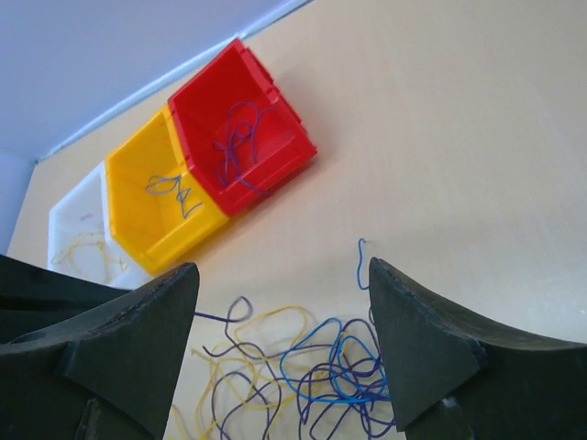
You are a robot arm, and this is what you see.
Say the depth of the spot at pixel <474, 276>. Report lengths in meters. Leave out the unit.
0.277
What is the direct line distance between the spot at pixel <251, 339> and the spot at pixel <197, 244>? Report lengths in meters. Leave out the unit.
0.148
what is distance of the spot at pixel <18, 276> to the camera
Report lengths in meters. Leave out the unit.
0.165
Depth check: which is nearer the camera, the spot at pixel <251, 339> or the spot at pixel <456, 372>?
spot at pixel <456, 372>
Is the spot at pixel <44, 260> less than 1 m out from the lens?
Yes
